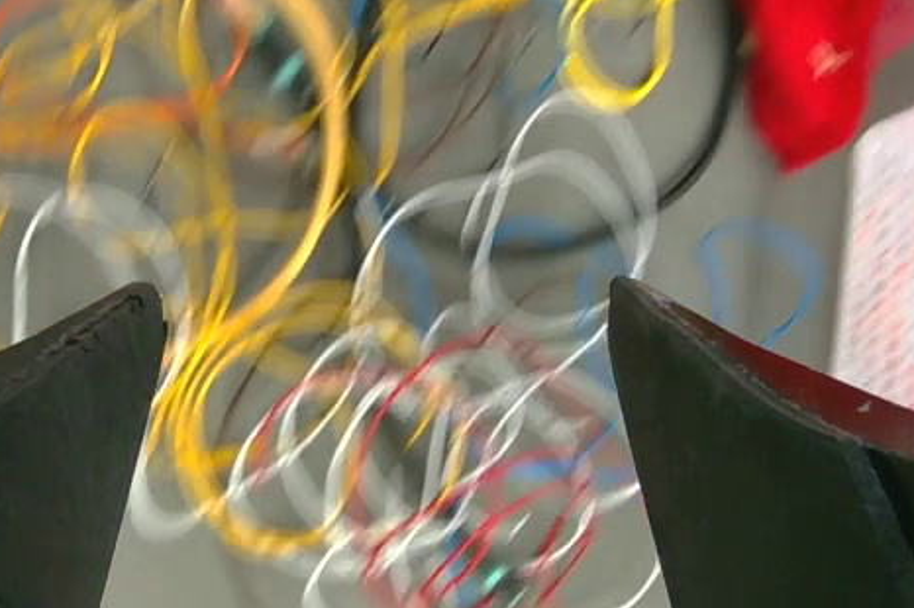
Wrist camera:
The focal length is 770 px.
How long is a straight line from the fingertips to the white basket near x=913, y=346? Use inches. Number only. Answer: 14.9
